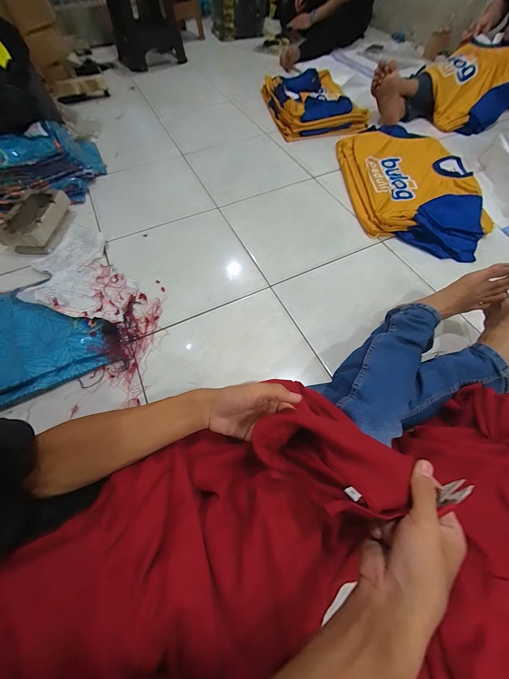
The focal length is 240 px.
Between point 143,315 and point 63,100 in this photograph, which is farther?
point 63,100

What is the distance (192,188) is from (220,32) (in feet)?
3.187

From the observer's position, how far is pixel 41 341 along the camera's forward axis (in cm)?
58.9

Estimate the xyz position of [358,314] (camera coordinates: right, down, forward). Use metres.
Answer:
(0.269, -0.066, 0.636)

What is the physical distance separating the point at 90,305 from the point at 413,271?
87.2 cm

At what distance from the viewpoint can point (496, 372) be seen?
1.563 ft

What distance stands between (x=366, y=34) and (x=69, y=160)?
65.69 inches

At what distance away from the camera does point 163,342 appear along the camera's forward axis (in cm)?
61.5

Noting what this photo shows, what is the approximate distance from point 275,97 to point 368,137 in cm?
42.4

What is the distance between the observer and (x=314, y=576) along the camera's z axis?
26.3 centimetres

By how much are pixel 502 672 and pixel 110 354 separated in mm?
788

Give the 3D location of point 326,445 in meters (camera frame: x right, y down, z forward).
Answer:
(0.082, 0.120, 0.278)

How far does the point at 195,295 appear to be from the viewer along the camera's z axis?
2.235 feet

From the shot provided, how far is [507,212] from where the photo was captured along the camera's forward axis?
0.761 meters

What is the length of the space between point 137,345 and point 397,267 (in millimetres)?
736

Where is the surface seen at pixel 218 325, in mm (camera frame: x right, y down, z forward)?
(-94, -36, 637)

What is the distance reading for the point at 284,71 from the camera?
4.110ft

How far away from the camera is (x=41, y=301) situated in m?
0.601

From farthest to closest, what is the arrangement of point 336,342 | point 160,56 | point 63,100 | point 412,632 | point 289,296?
point 160,56
point 63,100
point 289,296
point 336,342
point 412,632

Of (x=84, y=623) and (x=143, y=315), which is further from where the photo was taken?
(x=143, y=315)

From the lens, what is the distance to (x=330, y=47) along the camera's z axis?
127.7 centimetres

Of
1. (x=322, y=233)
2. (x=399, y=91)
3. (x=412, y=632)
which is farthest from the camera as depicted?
(x=399, y=91)
